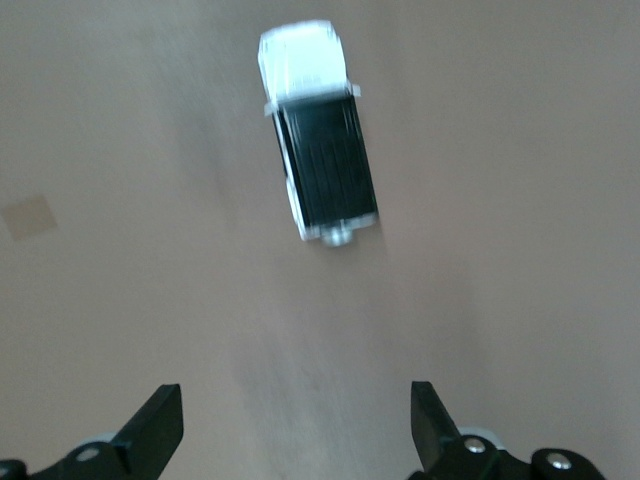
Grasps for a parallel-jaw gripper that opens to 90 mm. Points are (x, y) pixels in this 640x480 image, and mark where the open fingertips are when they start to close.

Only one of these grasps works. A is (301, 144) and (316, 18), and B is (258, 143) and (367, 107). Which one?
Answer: B

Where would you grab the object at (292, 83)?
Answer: [[261, 146], [369, 123]]

